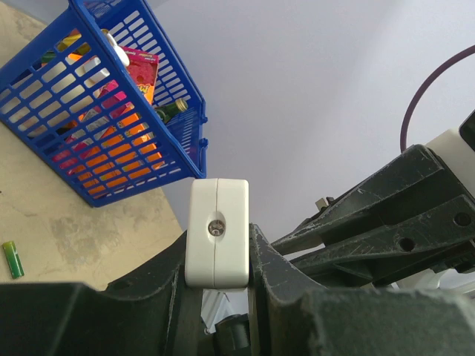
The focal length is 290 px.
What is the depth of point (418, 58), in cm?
69.9
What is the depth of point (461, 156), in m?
0.178
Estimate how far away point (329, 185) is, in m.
0.760
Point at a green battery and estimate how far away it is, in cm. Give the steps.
Position in the image: (9, 246)
Opposite edges: (7, 242), (18, 277)
Size in the image = √((18 - 7)² + (277 - 242)²) = 37 px
True size ≈ 4.2 cm
Distance = focal length · true size / size in the image = 290 · 4.2 / 37 = 32.9 cm
